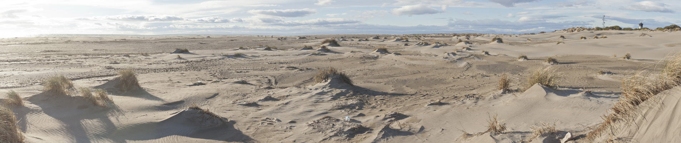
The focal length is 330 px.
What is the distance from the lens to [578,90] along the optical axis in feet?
24.9

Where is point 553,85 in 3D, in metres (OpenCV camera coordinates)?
(4.95, 0.34, 7.55)

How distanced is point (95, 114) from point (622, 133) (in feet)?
27.3

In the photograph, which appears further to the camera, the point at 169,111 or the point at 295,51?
the point at 295,51

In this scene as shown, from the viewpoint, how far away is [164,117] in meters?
6.41

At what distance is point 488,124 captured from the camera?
5691 mm

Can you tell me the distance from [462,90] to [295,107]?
4.66 meters

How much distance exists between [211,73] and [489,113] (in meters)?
10.9

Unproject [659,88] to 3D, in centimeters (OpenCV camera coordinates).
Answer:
(332, 18, 339)

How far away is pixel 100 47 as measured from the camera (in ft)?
104

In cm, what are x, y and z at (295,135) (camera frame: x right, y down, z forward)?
(-81, 116, 587)

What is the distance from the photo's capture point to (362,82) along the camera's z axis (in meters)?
11.4

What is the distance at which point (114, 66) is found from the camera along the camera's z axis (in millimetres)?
15508

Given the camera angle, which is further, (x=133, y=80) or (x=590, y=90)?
(x=133, y=80)

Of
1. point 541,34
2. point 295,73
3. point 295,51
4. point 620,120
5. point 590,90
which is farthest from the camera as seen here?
point 541,34

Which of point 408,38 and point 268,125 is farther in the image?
point 408,38

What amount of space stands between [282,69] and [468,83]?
800 centimetres

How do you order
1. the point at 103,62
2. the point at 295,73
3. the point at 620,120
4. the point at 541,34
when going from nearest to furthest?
the point at 620,120 → the point at 295,73 → the point at 103,62 → the point at 541,34

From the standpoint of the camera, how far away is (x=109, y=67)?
15.0 metres

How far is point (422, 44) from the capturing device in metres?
27.0

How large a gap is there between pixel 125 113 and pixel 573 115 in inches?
334

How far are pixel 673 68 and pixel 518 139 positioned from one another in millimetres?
1772

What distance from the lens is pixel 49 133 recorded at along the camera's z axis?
536cm
